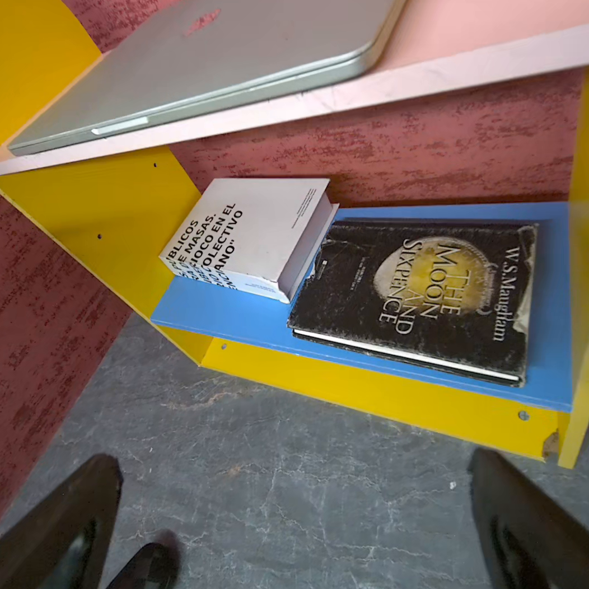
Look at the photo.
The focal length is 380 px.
the close laptop located at (x=289, y=27) from gripper fingertips	7.0 in
